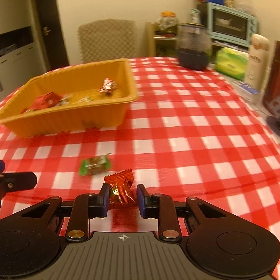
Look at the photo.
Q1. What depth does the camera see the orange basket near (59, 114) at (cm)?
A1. 23 centimetres.

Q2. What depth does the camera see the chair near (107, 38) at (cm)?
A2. 98 centimetres.

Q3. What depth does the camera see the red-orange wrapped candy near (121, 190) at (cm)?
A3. 13 centimetres.

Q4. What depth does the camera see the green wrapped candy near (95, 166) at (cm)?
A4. 20 centimetres.

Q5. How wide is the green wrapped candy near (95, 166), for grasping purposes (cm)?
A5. 2 centimetres.

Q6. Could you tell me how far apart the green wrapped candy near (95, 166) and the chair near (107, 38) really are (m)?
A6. 1.14 metres.

